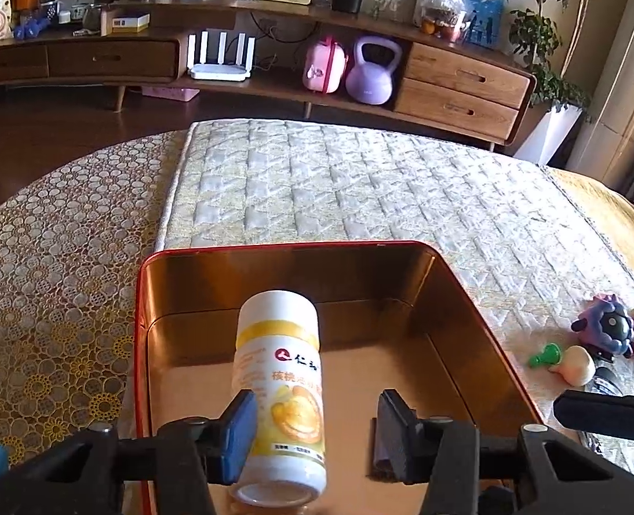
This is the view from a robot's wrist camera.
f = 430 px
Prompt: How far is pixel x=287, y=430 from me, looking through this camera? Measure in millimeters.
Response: 170

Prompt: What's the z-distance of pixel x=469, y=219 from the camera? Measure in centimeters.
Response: 43.4

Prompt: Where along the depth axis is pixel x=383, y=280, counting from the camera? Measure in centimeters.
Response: 28.5

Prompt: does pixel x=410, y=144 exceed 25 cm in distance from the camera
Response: Yes

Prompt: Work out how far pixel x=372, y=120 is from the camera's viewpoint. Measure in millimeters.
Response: 1678

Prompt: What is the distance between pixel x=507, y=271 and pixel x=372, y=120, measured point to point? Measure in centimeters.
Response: 141.7

